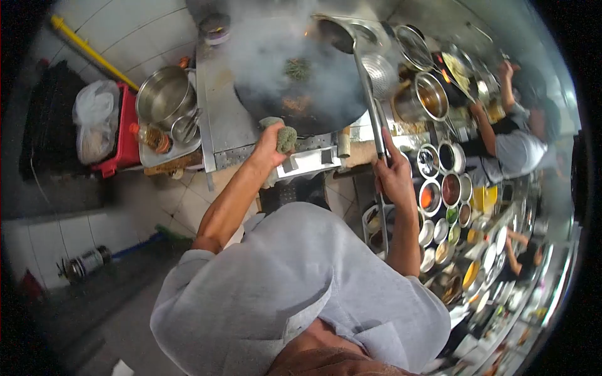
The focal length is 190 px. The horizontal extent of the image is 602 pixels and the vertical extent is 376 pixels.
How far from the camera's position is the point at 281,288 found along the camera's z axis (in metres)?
0.206

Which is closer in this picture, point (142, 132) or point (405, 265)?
point (405, 265)

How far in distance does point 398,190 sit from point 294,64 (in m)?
0.552

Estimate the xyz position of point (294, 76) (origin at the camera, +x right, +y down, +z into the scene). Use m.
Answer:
(0.007, -0.367, 0.622)

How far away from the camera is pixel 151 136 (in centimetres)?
54.9

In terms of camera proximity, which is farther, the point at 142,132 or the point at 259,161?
the point at 142,132

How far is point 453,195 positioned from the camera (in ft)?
2.347

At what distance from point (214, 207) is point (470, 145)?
1.390 meters

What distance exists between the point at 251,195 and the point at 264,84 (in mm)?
363

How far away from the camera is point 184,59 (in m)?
0.944

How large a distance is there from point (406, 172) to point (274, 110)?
426 millimetres

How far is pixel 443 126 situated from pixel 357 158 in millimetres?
632

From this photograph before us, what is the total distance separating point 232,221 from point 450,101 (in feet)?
4.558

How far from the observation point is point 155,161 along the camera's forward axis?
2.230ft

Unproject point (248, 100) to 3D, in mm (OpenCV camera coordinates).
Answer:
(-137, -241, 547)

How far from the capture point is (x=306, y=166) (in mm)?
726

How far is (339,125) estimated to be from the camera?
513mm

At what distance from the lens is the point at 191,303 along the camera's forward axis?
6.63 inches

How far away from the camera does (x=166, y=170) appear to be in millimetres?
718

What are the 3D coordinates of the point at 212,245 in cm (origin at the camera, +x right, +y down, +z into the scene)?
(-17.4, 14.4, 37.3)
